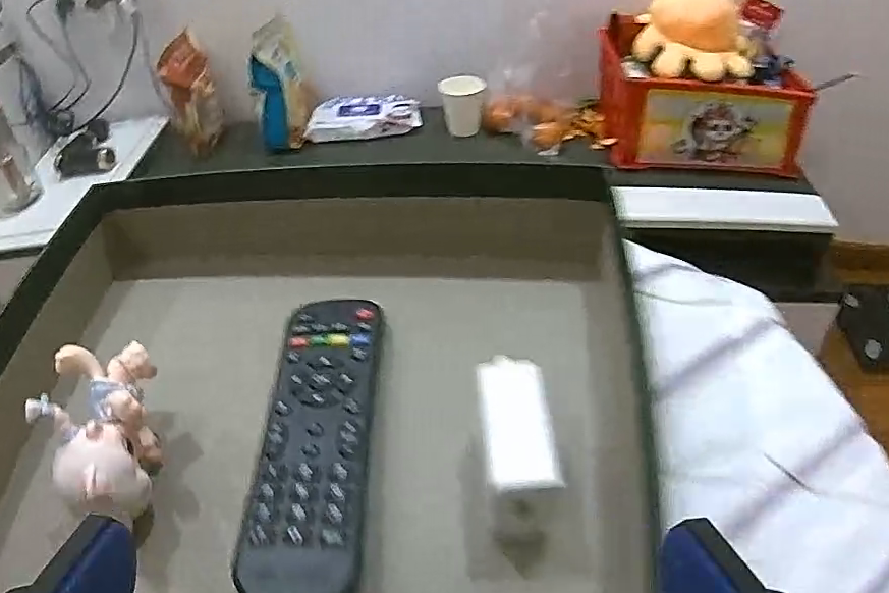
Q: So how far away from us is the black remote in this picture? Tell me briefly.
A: It's about 217 mm away.
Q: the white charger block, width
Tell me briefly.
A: It measures about 23 mm.
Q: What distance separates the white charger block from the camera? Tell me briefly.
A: Its depth is about 196 mm.
